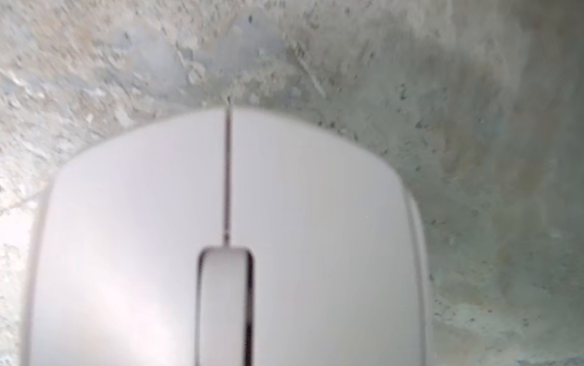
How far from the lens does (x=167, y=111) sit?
0.432ft

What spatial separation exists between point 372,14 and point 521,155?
57 mm

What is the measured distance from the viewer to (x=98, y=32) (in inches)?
4.90

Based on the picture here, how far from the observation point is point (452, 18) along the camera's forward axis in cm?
14.4

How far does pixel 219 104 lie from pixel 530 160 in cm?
8.9

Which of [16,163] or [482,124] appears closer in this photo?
[16,163]

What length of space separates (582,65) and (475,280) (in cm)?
6.3

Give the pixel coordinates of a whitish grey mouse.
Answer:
[226,319]

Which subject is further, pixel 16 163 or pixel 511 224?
pixel 511 224

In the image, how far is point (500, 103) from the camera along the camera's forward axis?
0.495ft

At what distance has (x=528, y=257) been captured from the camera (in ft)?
0.528

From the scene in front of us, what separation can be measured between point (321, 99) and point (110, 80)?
5.6 cm

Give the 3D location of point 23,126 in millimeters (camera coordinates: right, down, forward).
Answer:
(-71, -14, 124)

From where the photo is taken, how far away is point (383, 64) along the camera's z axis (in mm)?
142

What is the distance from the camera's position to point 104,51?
0.126 m

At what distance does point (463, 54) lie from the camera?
14.6 centimetres

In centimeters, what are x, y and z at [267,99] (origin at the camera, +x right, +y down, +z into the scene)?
(-0.7, -2.1, 13.7)
